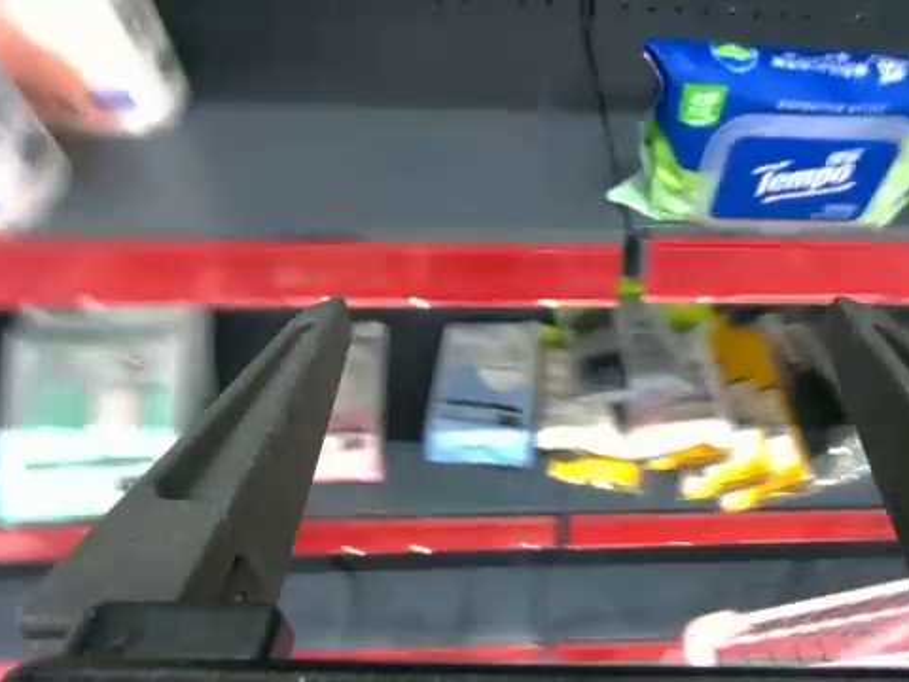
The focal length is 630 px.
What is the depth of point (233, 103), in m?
0.446
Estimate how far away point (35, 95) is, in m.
0.388
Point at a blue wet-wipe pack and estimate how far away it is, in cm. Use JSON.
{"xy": [796, 133], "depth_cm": 32.4}
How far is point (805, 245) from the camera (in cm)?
37.6
